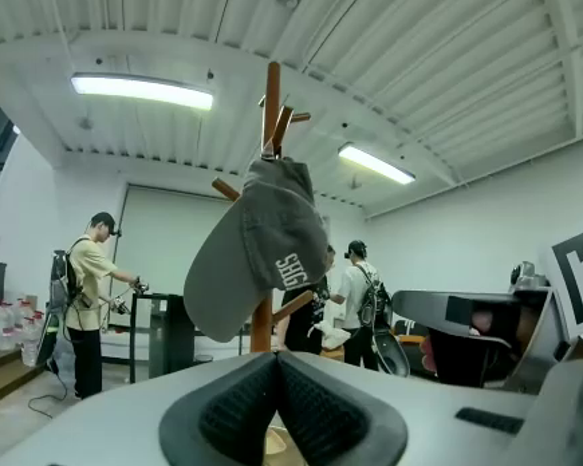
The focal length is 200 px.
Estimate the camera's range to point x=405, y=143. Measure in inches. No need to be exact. Approximately 96 inches
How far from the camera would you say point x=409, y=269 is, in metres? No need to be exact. Approximately 3.89 metres
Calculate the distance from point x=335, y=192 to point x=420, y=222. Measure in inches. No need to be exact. Approximately 75 inches
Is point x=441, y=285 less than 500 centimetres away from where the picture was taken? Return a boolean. True
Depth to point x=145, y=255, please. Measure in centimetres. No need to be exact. Approximately 303 centimetres
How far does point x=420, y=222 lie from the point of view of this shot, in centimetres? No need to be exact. Approximately 389 centimetres
